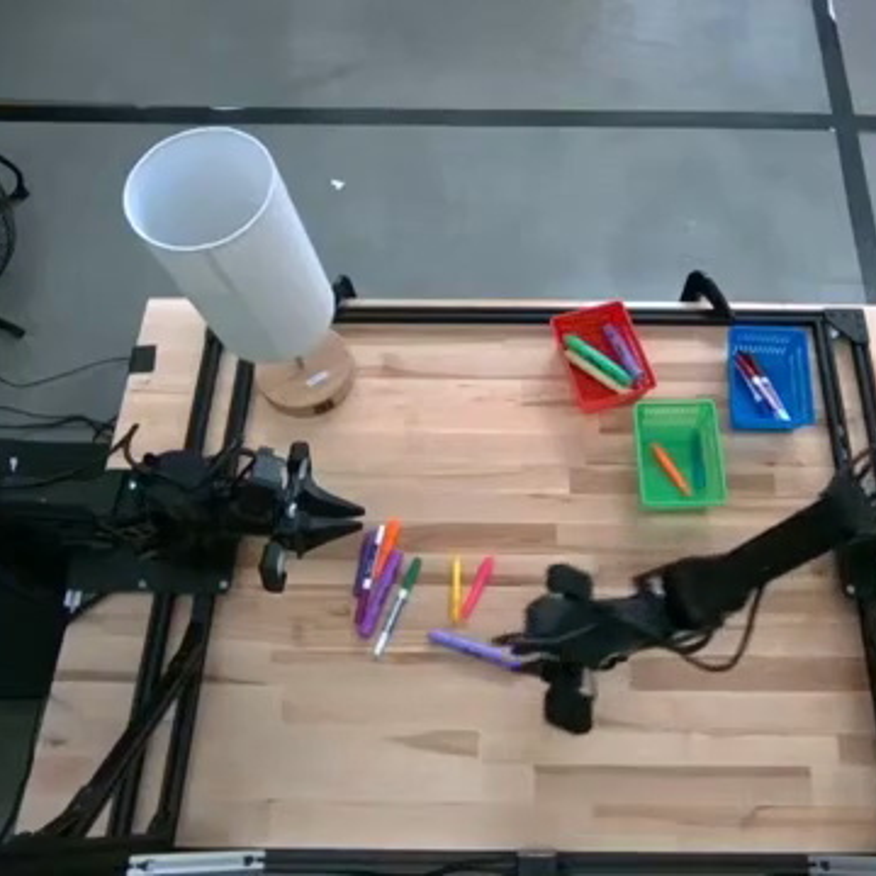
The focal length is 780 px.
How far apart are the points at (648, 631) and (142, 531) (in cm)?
55.3
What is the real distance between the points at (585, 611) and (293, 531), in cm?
33.0
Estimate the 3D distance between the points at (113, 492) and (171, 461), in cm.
11.4
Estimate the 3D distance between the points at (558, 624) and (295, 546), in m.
0.30
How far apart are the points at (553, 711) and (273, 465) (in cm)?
39.4
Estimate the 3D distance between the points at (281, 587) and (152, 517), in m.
0.16
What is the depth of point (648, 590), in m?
0.78
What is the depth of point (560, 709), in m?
0.81
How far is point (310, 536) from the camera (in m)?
0.88
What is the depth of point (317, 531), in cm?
87.8
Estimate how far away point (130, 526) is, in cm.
83.3
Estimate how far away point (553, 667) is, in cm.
85.5
